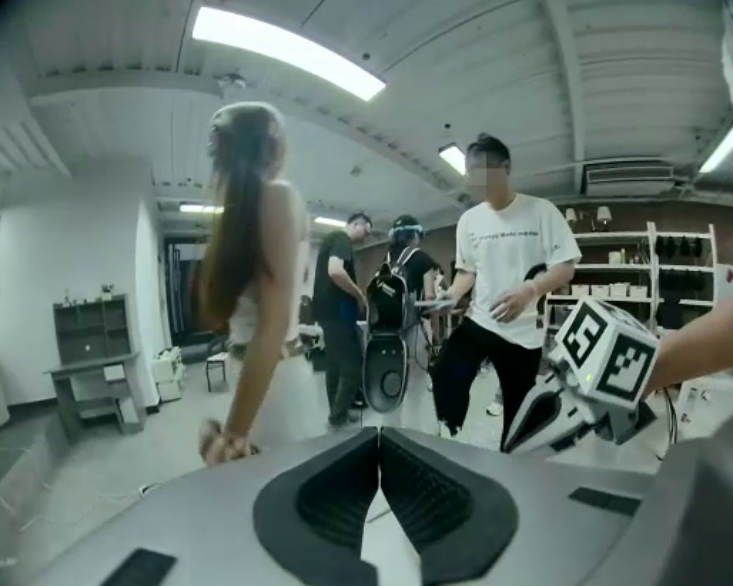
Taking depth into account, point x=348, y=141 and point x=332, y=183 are 1.30 m apart.
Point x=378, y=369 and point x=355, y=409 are 0.83 m apart.
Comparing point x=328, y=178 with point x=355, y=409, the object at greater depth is point x=328, y=178.
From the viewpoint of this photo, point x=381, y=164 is 2.85 m away.
